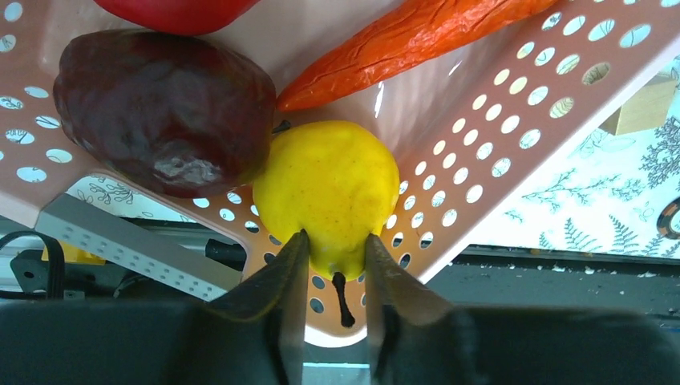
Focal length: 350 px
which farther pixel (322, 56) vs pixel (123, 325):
Pixel (322, 56)
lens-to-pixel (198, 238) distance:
9 inches
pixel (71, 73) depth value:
5 inches
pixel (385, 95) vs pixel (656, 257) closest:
Pixel (385, 95)
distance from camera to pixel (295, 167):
6 inches
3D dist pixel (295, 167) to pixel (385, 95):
3 inches
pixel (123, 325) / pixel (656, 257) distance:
14 inches
